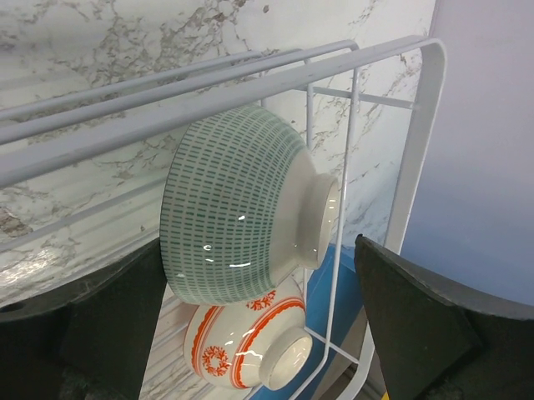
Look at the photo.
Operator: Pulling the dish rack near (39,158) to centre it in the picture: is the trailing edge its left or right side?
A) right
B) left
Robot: B) left
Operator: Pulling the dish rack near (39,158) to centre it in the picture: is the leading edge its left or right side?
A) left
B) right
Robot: B) right
